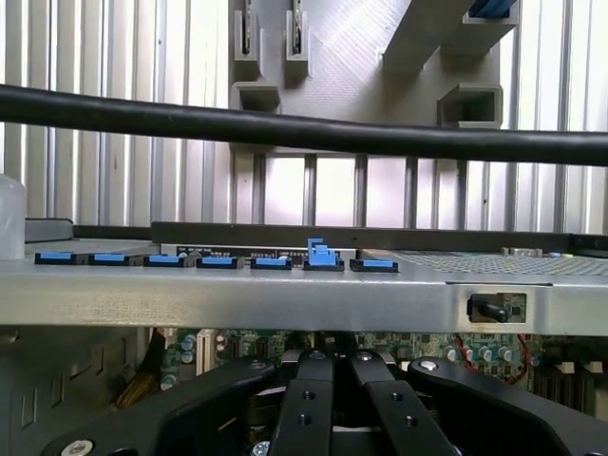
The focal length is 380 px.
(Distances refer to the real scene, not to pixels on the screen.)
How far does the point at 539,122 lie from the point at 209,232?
272mm

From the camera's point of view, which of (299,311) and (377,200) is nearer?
(299,311)

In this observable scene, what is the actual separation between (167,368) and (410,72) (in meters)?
0.29

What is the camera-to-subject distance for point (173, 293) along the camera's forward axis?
118 millimetres

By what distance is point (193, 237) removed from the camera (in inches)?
10.81

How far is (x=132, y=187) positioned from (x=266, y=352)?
0.16 metres

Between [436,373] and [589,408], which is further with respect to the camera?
[589,408]

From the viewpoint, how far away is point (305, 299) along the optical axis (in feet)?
0.39

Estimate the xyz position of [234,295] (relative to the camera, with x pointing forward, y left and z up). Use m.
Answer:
(0.118, 0.022, -0.020)

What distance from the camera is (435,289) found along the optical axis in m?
0.12

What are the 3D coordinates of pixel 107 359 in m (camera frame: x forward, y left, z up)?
(0.212, 0.112, -0.073)

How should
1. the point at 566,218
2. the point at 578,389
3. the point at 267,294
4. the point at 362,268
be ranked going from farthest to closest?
the point at 566,218
the point at 578,389
the point at 362,268
the point at 267,294

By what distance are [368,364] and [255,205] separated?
195mm

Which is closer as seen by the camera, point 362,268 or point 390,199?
point 362,268

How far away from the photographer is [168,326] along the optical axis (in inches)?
4.64

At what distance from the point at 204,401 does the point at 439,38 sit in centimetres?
24.7

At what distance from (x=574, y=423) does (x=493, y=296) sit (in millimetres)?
48

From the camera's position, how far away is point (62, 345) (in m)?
0.17

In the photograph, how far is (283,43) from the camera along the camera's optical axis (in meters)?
0.28

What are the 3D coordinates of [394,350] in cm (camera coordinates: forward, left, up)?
(27.2, -6.7, -8.6)

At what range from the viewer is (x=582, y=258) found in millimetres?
239

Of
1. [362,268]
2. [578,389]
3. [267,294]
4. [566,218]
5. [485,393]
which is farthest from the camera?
[566,218]

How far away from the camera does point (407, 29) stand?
0.763ft
